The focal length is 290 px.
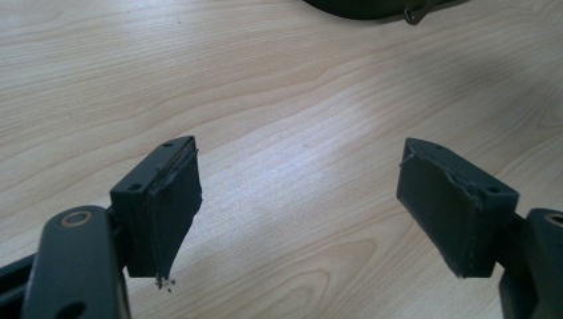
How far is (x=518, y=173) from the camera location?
23.4 cm

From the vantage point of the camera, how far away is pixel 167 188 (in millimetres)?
80

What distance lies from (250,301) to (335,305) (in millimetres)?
46

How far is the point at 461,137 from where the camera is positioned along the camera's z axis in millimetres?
236

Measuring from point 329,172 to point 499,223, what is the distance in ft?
0.40

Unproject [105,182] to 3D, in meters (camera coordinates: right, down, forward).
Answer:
(-0.095, 0.012, 0.155)

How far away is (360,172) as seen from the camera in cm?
19.7

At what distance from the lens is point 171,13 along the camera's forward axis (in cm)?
22.1

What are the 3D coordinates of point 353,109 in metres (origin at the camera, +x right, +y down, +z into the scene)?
(0.055, -0.038, 0.221)

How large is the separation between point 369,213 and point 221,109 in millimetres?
119

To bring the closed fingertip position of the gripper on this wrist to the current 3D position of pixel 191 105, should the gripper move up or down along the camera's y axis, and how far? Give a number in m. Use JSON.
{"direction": "up", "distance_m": 0.031}

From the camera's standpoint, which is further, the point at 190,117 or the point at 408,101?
the point at 408,101

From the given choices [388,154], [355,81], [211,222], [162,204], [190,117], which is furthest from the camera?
[355,81]

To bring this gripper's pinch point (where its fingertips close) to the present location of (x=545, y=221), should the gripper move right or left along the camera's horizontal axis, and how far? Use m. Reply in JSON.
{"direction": "right", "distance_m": 0.055}

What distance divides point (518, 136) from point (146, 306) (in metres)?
0.31

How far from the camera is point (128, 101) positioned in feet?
0.59

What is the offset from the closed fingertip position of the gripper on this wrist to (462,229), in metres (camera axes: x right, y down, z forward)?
(0.043, 0.023, -0.033)

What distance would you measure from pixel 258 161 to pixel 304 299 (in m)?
0.08

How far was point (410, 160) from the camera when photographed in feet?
0.31

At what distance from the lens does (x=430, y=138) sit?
227 mm

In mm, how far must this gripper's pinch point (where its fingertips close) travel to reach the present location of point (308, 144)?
91

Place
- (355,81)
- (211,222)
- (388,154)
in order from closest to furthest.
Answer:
(211,222) → (388,154) → (355,81)

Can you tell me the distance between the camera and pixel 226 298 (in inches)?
5.67

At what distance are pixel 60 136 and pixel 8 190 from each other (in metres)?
0.04

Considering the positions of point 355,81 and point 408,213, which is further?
point 355,81

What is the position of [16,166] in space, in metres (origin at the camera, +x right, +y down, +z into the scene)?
(-0.137, 0.004, 0.148)

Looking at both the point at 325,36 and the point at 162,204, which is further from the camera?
the point at 325,36
